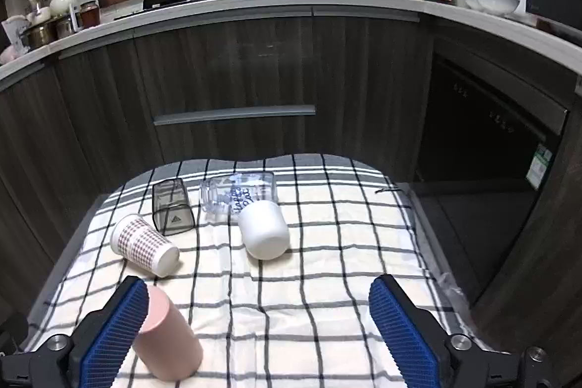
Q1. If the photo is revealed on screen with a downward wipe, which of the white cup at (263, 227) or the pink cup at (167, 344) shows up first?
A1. the white cup

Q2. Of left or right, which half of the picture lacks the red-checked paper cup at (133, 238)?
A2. right

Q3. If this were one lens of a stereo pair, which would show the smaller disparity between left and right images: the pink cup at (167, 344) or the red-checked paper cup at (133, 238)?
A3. the red-checked paper cup

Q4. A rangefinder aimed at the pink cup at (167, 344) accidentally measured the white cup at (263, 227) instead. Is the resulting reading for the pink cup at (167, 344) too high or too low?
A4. too high

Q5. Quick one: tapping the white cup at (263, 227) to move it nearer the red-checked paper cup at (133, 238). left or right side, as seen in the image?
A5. right

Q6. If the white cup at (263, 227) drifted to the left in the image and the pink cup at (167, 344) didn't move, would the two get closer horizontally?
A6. yes

